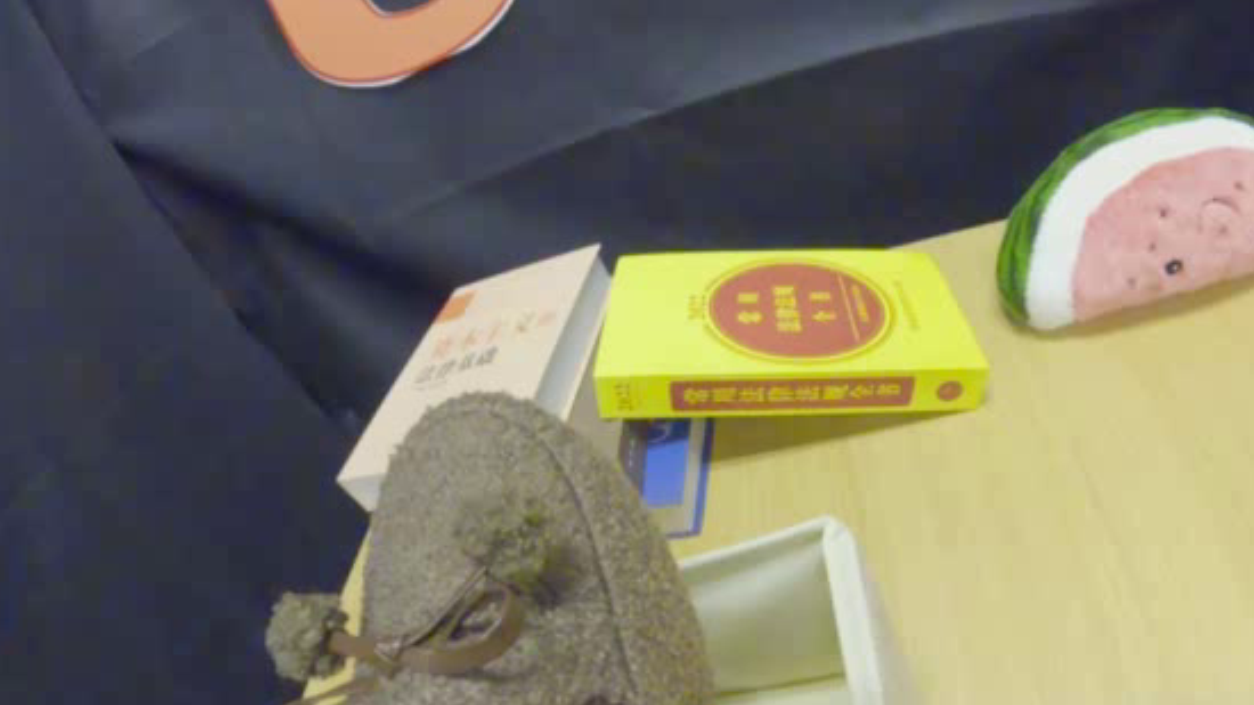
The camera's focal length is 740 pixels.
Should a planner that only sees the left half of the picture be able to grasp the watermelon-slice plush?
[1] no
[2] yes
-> 1
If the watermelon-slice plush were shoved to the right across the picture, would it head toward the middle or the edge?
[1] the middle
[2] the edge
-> 2
